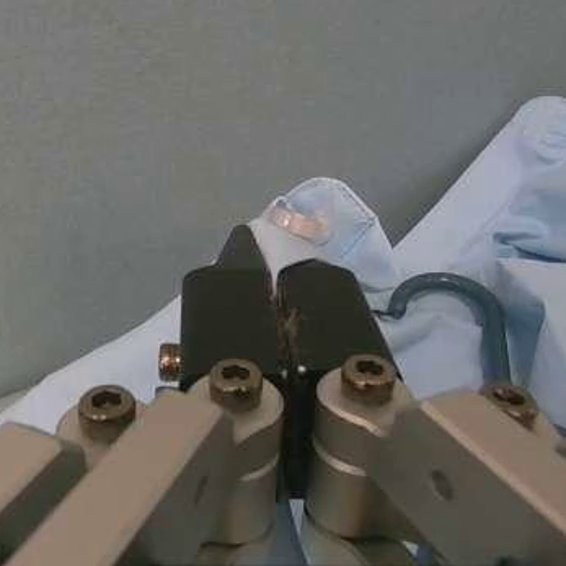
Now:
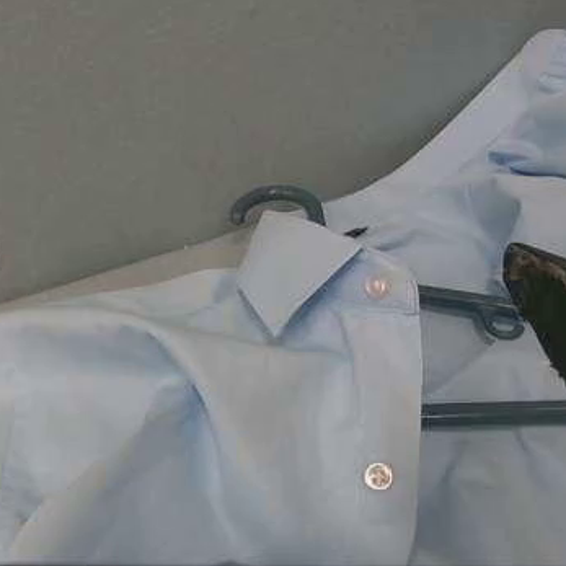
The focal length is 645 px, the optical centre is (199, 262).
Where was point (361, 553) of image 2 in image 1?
out of view
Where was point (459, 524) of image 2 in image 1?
out of view
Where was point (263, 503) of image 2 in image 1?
out of view
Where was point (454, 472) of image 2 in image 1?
out of view
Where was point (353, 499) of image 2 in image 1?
out of view
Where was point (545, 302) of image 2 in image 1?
on the gripper
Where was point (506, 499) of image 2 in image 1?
out of view
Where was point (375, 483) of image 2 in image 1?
out of view
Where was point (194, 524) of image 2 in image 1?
out of view
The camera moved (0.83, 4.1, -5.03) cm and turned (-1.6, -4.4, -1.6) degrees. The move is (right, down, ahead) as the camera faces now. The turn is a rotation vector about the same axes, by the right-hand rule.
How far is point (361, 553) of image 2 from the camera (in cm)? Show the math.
In image 1: out of view, so can't triangulate
Depth by eye: about 19.6 cm
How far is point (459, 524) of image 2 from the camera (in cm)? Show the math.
In image 1: out of view, so can't triangulate
Depth by eye: about 23.1 cm
